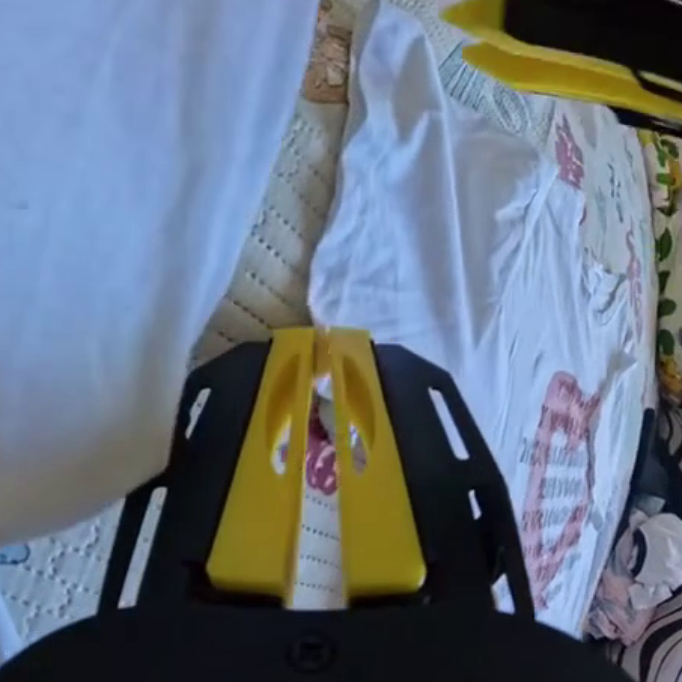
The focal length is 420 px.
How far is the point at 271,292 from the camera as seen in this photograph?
170mm

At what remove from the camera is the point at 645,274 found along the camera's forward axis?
777 mm

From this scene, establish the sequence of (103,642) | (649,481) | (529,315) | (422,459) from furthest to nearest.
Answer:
1. (649,481)
2. (529,315)
3. (422,459)
4. (103,642)

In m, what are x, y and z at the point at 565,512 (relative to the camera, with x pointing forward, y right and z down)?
(0.409, 0.247, 0.190)

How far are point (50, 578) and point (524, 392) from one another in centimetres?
32.3

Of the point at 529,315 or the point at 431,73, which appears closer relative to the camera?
the point at 431,73

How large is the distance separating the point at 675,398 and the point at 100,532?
1452 millimetres

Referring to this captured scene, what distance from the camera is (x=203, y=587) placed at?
62 millimetres

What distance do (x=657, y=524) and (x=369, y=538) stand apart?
95.4 cm

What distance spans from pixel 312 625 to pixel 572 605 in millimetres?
686

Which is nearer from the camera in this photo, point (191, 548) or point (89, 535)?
point (191, 548)

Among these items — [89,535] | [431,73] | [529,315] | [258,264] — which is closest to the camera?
[89,535]

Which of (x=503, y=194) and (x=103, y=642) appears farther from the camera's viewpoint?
(x=503, y=194)

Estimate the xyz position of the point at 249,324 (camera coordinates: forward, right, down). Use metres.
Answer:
(0.164, -0.036, -0.006)

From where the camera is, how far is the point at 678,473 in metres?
0.828

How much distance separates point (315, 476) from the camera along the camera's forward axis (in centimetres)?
17.9

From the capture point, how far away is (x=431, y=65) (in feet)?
0.703

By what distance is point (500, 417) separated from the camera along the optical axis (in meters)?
0.289

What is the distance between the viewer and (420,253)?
22.3cm

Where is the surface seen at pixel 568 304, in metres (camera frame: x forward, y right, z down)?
(0.386, 0.227, -0.034)

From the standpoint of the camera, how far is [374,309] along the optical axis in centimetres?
20.3

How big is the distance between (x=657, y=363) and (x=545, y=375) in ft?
3.076

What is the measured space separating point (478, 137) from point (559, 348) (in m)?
0.214
